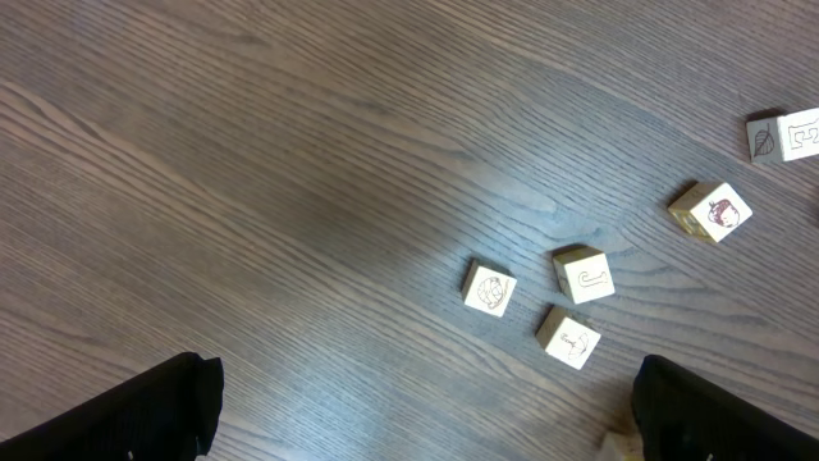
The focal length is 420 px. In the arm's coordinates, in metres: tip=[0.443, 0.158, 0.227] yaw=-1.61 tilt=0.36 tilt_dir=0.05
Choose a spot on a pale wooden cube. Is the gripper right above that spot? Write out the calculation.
Pale wooden cube: at (783, 136)
Spot straight below the gripper: (421, 246)
Error right in the image: about 0.239 m
Error up in the image: about 0.080 m
Image right, in the arm's axes = (cos(yaw), sin(yaw)) = (cos(-1.61), sin(-1.61)) = (-0.039, -0.999)
Image up, in the arm's axes = (-sin(yaw), cos(yaw)) = (0.999, -0.039)
Move = error right * image right + error up * image up = 0.239 * (-0.039, -0.999) + 0.080 * (0.999, -0.039) = (0.071, -0.242) m
New position = tip + move = (0.443, 0.158) + (0.071, -0.242) = (0.514, -0.084) m
Distance to move = sqrt(0.071^2 + (-0.242)^2) = 0.252 m
Lined up (within 0.02 m)? 0.252 >= 0.02, so no
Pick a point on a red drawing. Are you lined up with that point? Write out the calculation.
Red drawing: at (723, 215)
Spot straight below the gripper: (421, 246)
Error right in the image: about 0.206 m
Error up in the image: about 0.028 m
Image right, in the arm's axes = (cos(yaw), sin(yaw)) = (cos(-1.61), sin(-1.61)) = (-0.039, -0.999)
Image up, in the arm's axes = (-sin(yaw), cos(yaw)) = (0.999, -0.039)
Move = error right * image right + error up * image up = 0.206 * (-0.039, -0.999) + 0.028 * (0.999, -0.039) = (0.020, -0.207) m
New position = tip + move = (0.443, 0.158) + (0.020, -0.207) = (0.463, -0.049) m
Distance to move = sqrt(0.020^2 + (-0.207)^2) = 0.208 m
Lined up (within 0.02 m)? 0.208 >= 0.02, so no
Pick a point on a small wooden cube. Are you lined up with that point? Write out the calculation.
Small wooden cube: at (581, 264)
Spot straight below the gripper: (421, 246)
Error right in the image: about 0.112 m
Error up in the image: about -0.008 m
Image right, in the arm's axes = (cos(yaw), sin(yaw)) = (cos(-1.61), sin(-1.61)) = (-0.039, -0.999)
Image up, in the arm's axes = (-sin(yaw), cos(yaw)) = (0.999, -0.039)
Move = error right * image right + error up * image up = 0.112 * (-0.039, -0.999) + (-0.008) * (0.999, -0.039) = (-0.012, -0.112) m
New position = tip + move = (0.443, 0.158) + (-0.012, -0.112) = (0.431, 0.046) m
Distance to move = sqrt((-0.012)^2 + (-0.112)^2) = 0.113 m
Lined up (within 0.02 m)? 0.113 >= 0.02, so no
